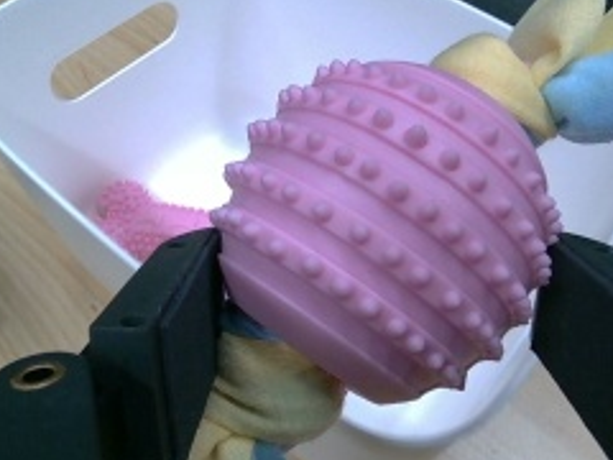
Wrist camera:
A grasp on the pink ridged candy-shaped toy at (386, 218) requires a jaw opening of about 5.3 centimeters.
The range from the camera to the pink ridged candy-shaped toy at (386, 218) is 7.7 centimeters.
